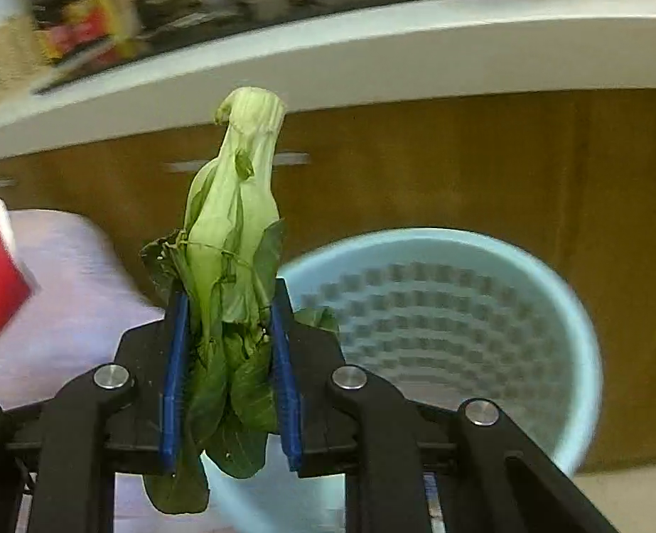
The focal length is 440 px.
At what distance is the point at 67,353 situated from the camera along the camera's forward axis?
264 mm

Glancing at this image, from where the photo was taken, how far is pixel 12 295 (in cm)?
14.7

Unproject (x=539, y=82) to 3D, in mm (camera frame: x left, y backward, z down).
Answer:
(-152, -257, -115)

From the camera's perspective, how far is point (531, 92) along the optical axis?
0.277 m

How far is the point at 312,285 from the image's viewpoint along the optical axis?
1.236ft

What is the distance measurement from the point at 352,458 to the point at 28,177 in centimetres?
64.1

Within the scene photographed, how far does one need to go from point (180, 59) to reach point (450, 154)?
26.1 centimetres

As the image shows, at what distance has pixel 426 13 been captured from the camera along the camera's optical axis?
281mm

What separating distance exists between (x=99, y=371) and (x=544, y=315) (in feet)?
1.013

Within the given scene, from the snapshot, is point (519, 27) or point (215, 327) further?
point (519, 27)

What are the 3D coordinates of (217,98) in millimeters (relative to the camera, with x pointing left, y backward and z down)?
(89, -334, -138)

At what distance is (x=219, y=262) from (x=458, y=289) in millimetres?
309

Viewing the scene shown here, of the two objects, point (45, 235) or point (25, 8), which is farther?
point (25, 8)

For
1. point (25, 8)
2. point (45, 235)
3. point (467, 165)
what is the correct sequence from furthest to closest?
1. point (25, 8)
2. point (45, 235)
3. point (467, 165)

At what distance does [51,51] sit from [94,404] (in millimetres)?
980

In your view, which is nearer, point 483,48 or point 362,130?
point 483,48

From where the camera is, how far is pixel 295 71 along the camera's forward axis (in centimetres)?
30.0

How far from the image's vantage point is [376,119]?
328 mm

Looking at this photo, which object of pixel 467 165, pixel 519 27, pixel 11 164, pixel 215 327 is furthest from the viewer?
pixel 11 164

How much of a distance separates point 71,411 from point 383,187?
33.7cm

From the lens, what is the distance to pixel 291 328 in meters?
0.101

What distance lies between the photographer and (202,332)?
0.349 ft

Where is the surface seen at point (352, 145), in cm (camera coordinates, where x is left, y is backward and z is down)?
(-2.2, -35.1, -9.8)
